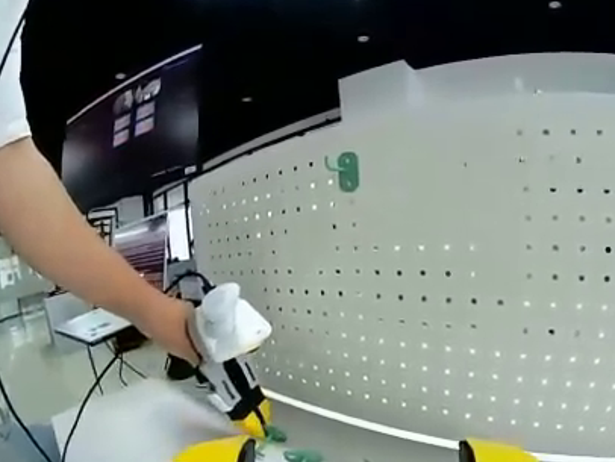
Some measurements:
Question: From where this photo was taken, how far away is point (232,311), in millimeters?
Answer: 306 millimeters.

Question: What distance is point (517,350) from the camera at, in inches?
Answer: 9.3 inches.

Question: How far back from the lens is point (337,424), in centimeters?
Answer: 36.5 centimeters.

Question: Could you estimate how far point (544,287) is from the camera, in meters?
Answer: 0.221 meters.

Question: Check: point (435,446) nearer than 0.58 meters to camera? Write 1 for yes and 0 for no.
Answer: 1

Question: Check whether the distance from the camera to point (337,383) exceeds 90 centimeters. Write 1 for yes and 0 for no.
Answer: 0

